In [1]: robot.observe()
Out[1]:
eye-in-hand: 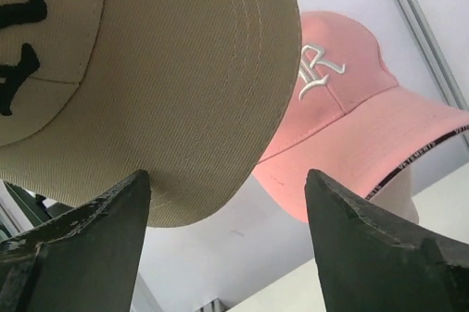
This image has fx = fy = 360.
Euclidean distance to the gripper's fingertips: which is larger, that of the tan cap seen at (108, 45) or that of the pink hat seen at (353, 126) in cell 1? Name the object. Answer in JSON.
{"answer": "pink hat"}
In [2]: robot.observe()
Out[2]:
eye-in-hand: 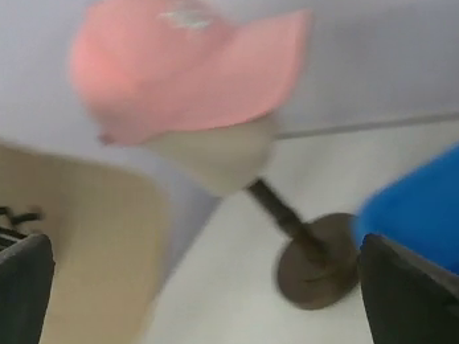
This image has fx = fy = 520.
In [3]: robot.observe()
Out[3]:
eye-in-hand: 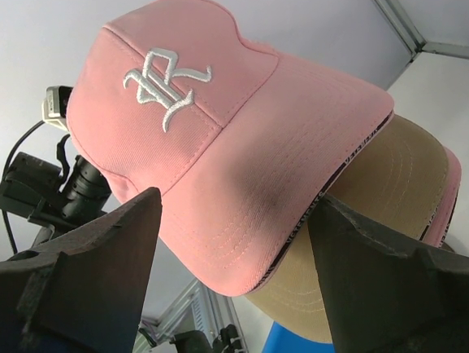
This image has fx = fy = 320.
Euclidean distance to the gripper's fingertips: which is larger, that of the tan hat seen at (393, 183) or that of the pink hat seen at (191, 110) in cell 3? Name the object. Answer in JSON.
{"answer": "tan hat"}
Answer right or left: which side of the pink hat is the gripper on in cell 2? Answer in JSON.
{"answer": "right"}
